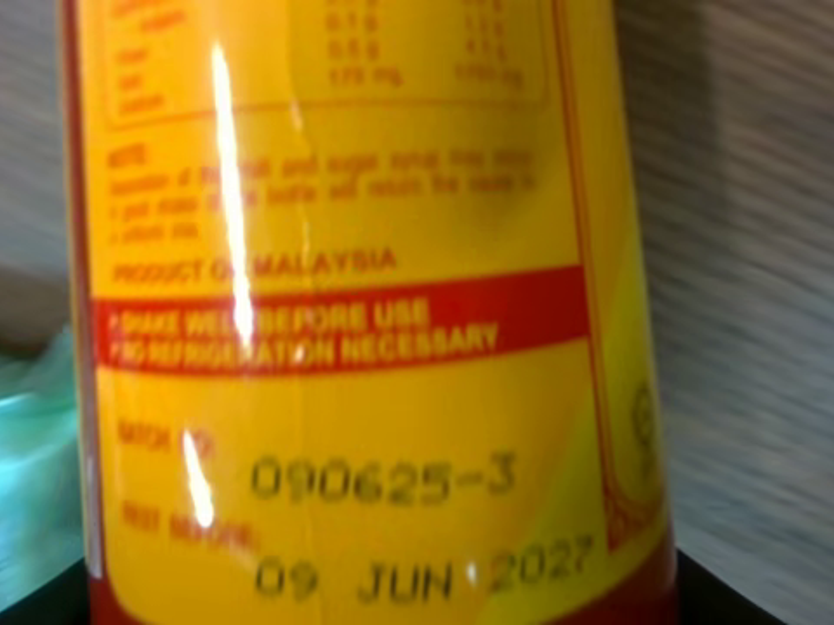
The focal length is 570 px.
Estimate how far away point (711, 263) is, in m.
0.086
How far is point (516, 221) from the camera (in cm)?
5.5
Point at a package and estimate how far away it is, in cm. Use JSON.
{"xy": [370, 396], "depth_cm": 5.2}
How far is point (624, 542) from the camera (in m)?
0.058
